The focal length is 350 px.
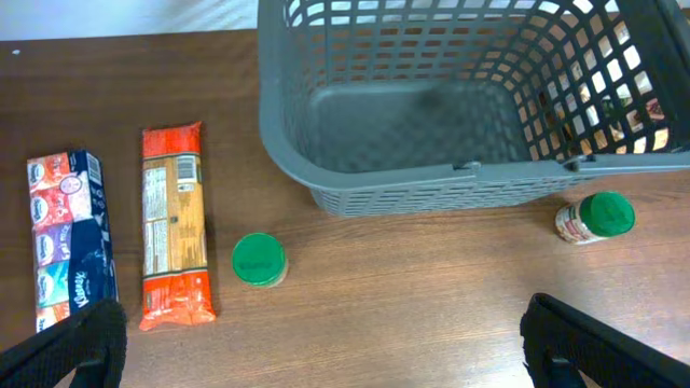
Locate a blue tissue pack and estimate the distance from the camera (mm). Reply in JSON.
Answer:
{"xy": [65, 233], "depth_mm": 464}

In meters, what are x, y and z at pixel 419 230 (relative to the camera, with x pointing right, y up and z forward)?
(0.118, -0.056, 0.556)

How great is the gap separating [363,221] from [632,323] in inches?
17.41

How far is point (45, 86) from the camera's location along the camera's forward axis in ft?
1.936

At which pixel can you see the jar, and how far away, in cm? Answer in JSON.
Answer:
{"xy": [259, 260], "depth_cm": 44.1}

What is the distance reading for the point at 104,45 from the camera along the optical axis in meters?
0.625

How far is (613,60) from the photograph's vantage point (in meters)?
0.419

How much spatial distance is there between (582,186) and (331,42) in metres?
0.488

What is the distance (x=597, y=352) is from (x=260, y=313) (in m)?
0.486

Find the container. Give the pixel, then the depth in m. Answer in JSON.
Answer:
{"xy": [464, 177], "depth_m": 0.281}

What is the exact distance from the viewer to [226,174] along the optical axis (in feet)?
1.848

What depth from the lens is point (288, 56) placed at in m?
0.380

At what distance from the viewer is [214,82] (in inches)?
24.27

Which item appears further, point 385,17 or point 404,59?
point 404,59

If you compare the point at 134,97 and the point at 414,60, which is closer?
the point at 414,60

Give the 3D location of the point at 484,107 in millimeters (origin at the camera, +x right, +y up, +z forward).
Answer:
(241, 152, 606)

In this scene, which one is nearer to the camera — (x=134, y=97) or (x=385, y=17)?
(x=385, y=17)

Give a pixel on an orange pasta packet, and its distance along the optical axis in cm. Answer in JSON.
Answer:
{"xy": [176, 220], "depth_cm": 50.5}

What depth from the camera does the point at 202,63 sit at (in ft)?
2.060

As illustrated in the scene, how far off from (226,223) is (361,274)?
0.220 meters

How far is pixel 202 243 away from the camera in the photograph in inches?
19.76
